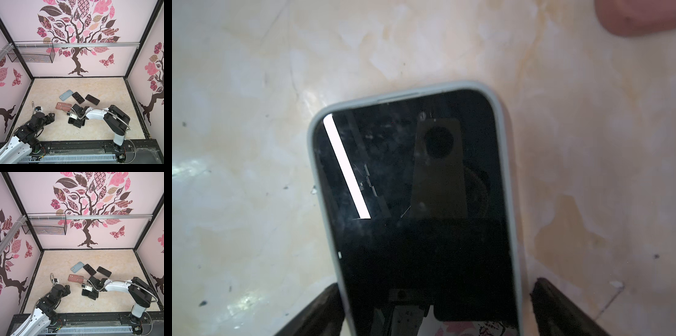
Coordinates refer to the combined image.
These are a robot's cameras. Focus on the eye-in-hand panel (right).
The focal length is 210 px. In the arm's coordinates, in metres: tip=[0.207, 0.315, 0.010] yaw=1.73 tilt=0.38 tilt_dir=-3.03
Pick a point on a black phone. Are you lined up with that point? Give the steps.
Black phone: at (416, 196)
Going straight down, the gripper lands at: (434, 291)
Offset right in the image ≈ -0.007 m
Offset up in the image ≈ 0.044 m
Image right, in the arm's axes = (cos(yaw), sin(yaw)) = (cos(1.73), sin(1.73)) = (-0.159, 0.987)
Image up, in the arm's axes = (-sin(yaw), cos(yaw)) = (-0.987, -0.159)
Move = offset right × image right + offset up × image up = -0.007 × (-0.159, 0.987) + 0.044 × (-0.987, -0.159) = (-0.042, -0.014) m
Target = tip + move = (0.207, 0.315) + (-0.042, -0.014) = (0.165, 0.301) m
Distance to move = √((-0.042)² + (-0.014)²) = 0.044 m
Lined up (within 0.02 m)? 0.044 ≥ 0.02, so no
